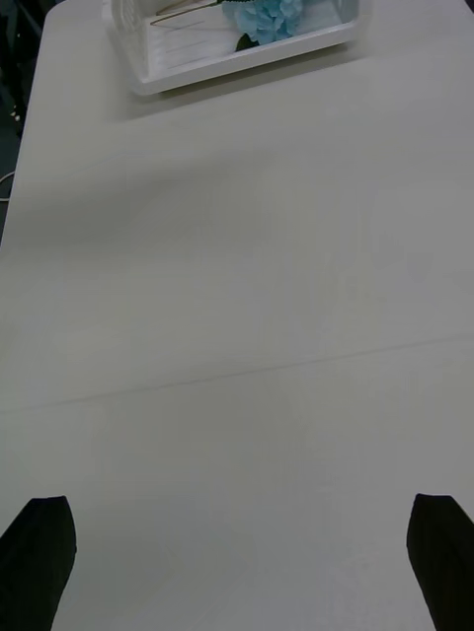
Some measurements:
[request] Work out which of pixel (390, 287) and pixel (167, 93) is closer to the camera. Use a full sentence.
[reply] Of pixel (390, 287) and pixel (167, 93), the lower depth value goes to pixel (390, 287).
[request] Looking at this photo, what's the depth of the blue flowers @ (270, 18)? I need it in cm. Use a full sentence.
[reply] The camera sees the blue flowers @ (270, 18) at a depth of 55.5 cm.
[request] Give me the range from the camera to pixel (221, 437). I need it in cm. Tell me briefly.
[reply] The distance from the camera to pixel (221, 437) is 37.4 cm.
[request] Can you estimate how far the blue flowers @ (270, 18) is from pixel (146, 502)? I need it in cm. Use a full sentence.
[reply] In the real scene, pixel (146, 502) and the blue flowers @ (270, 18) are separated by 65.1 cm, point to point.
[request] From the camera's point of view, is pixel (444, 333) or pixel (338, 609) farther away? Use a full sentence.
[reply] Of pixel (338, 609) and pixel (444, 333), the one with the larger depth is pixel (444, 333).
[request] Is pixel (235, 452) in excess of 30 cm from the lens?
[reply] yes
